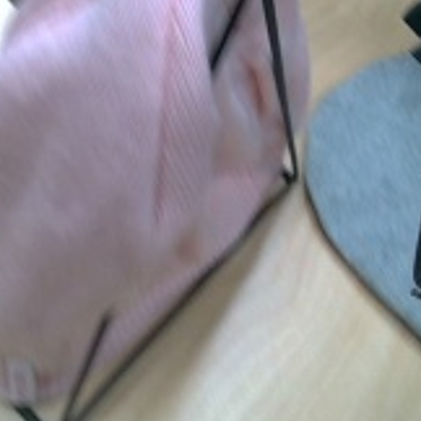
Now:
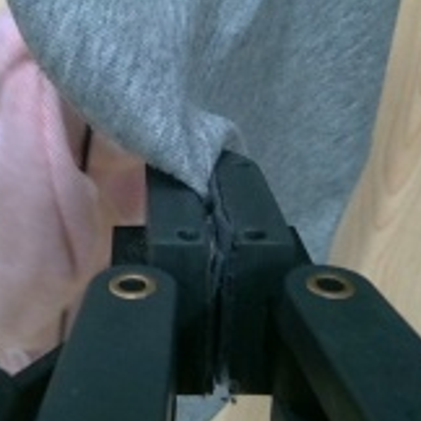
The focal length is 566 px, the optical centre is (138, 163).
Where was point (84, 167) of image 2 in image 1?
[212, 71]
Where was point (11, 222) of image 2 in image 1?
[85, 136]
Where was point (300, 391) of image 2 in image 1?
on the gripper
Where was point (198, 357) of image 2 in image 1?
on the gripper
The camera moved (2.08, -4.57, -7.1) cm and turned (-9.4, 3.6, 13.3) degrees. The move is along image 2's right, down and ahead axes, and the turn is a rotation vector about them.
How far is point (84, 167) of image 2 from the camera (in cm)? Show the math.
Match in image 1: (212, 71)
Lens distortion: small
Without the rotation = (212, 71) rotated by (9.4, -3.6, -13.3) degrees = (144, -38)
Shift in y = -38 − 167 = -205 px
Pixels from centre = -38 − 163 = -201 px
Depth = (focal length × move down − pixels from centre × move ahead) / shift = (566 × (-4.57) − (-201) × (-7.1)) / (-205) = (-2586.62 − 1427.1) / (-205) = -4013.72 / (-205) = 19.6 cm
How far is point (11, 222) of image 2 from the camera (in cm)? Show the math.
Match in image 1: (85, 136)
Lens distortion: small
Without the rotation = (85, 136) rotated by (9.4, -3.6, -13.3) degrees = (32, 59)
Shift in y = 59 − 222 = -163 px
Pixels from centre = 59 − 163 = -104 px
Depth = (focal length × move down − pixels from centre × move ahead) / shift = (566 × (-4.57) − (-104) × (-7.1)) / (-163) = (-2586.62 − 738.4) / (-163) = -3325.02 / (-163) = 20.4 cm
